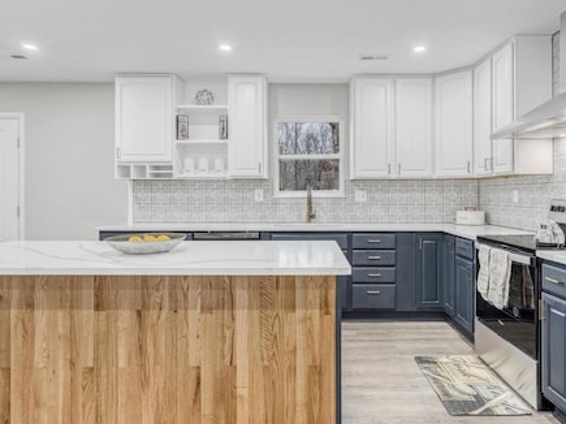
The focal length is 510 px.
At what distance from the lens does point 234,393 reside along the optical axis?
2.41 metres

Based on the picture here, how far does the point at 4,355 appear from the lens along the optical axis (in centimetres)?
244

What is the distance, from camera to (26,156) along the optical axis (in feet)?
18.6

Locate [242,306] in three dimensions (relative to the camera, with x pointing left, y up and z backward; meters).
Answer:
(0.19, -0.44, -2.39)

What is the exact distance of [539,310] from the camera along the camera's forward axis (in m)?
2.75

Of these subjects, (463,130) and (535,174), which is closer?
(535,174)

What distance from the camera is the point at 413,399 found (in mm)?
2927

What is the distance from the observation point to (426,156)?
16.5 feet

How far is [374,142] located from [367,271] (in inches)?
51.2

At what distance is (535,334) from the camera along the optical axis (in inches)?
109

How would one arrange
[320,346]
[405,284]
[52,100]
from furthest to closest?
1. [52,100]
2. [405,284]
3. [320,346]

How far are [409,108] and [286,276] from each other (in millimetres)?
3205

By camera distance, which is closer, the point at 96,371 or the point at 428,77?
the point at 96,371

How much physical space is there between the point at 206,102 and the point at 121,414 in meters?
3.64

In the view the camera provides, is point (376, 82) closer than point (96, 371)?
No

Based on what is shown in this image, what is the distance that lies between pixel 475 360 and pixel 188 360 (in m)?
2.20

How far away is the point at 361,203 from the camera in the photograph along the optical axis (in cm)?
545

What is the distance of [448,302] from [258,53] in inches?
110

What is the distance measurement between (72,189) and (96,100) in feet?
3.27

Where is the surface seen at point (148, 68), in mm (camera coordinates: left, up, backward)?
(1279, 1380, -4913)

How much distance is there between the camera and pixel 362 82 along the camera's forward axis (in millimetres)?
5032

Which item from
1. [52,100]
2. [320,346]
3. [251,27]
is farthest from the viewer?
[52,100]

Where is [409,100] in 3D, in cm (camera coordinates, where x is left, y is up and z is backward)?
(-127, 112, -500)
